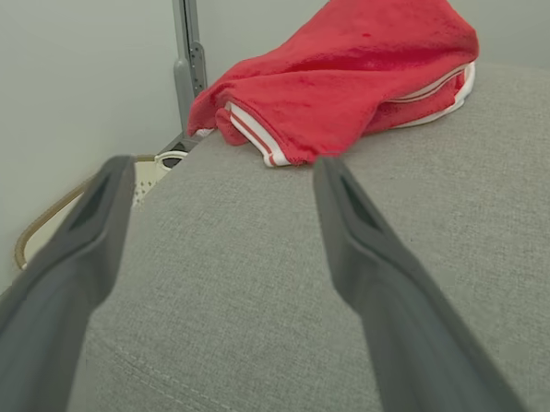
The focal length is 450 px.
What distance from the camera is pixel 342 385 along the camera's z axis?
0.810 feet

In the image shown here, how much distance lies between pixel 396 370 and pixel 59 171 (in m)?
0.678

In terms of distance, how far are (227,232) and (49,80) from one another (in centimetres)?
43.7

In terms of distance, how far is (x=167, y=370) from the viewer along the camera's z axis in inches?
10.18

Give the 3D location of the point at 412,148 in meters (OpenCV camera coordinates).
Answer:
(0.110, -0.047, 0.380)

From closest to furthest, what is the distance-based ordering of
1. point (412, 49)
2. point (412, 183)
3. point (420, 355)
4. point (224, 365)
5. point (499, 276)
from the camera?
1. point (420, 355)
2. point (224, 365)
3. point (499, 276)
4. point (412, 183)
5. point (412, 49)

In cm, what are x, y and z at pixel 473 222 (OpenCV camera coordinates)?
(12.6, 0.9, 31.3)

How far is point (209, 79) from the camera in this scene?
105.6 centimetres

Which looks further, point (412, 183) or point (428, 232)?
point (412, 183)

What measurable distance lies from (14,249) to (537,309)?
0.609m

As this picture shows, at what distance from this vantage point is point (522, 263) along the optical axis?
0.945ft

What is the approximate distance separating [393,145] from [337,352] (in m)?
0.193

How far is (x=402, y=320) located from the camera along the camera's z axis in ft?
0.241

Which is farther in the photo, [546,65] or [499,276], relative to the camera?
[546,65]

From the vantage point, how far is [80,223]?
82 millimetres

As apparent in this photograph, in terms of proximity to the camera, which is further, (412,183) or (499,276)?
(412,183)

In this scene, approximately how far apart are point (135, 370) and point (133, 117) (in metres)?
0.622

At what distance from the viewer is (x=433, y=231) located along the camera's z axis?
308 millimetres

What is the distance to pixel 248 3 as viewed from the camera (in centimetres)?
90.4

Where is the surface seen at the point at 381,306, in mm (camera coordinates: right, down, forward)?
(17, 16, 78)

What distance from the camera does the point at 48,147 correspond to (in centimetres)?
61.6

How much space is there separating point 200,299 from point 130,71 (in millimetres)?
591

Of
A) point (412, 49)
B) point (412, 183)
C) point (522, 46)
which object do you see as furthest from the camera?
point (522, 46)
